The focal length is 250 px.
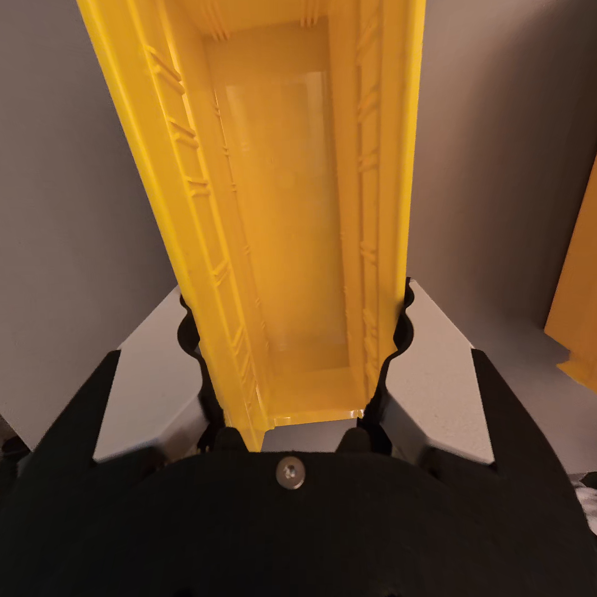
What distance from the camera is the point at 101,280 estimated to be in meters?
0.214

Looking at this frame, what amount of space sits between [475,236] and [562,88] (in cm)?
10.2

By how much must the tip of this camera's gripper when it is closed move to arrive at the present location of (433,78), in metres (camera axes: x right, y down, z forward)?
(0.089, -0.130, 0.012)

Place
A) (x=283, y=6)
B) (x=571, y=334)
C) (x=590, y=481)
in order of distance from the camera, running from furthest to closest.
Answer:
(x=590, y=481), (x=571, y=334), (x=283, y=6)

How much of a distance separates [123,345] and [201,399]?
39mm

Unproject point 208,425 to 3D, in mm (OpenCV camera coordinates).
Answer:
(-28, 39, 77)

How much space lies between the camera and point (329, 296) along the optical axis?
0.730 feet

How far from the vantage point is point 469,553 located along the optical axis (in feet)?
0.132

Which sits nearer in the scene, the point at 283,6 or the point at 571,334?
the point at 283,6

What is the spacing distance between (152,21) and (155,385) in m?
0.144

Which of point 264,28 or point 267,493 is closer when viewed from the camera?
point 267,493

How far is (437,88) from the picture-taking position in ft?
0.547

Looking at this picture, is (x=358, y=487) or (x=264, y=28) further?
(x=264, y=28)

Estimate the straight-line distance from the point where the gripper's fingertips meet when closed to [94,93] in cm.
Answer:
18.0

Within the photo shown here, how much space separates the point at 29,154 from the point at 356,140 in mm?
226

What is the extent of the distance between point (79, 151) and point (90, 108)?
29 mm

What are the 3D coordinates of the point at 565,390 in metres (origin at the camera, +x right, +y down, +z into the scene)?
(0.288, 0.099, 0.270)

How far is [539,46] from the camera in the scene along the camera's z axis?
6.26 inches

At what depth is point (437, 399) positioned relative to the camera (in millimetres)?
68

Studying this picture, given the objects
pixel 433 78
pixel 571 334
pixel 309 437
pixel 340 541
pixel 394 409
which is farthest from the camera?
pixel 309 437

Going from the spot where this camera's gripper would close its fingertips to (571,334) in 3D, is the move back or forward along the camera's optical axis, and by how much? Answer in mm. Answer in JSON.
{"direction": "forward", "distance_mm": 60}

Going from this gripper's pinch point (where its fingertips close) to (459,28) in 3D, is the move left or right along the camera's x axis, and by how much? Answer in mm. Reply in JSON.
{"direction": "right", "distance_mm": 100}

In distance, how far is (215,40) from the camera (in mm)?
153

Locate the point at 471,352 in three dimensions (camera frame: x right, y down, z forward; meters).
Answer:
(0.057, 0.018, 0.082)

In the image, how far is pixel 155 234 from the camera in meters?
0.201

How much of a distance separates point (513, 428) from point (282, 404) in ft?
0.606

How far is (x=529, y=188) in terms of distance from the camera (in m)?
0.191
